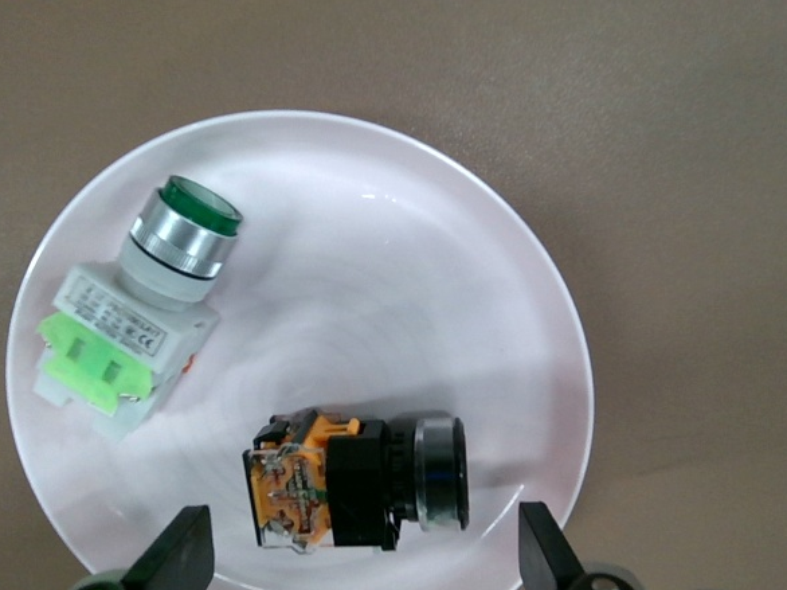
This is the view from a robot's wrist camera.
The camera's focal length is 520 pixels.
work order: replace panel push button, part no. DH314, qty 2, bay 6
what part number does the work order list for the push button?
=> DH314
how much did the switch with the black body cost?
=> i can't tell its price from the photo.
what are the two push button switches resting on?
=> they're both on a round white plate.
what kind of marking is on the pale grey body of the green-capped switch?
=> a label with small dark printed text
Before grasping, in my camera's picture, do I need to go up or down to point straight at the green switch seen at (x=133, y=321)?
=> Up.
